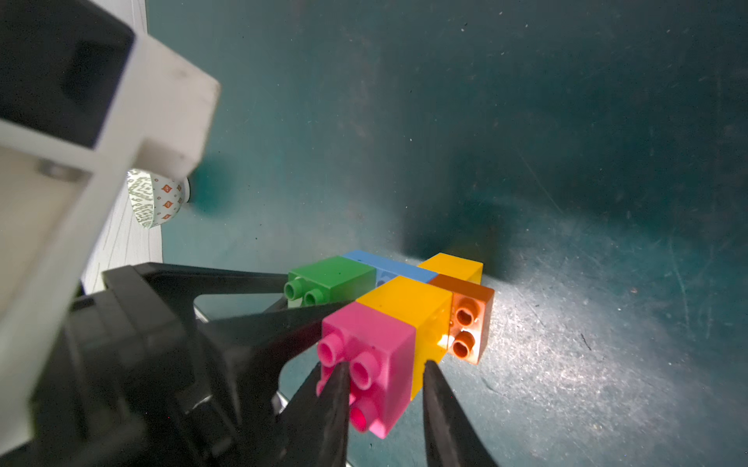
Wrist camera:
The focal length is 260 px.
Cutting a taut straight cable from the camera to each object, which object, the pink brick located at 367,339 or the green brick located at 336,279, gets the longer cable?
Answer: The green brick.
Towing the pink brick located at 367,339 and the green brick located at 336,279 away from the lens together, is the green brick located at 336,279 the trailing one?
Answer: No.
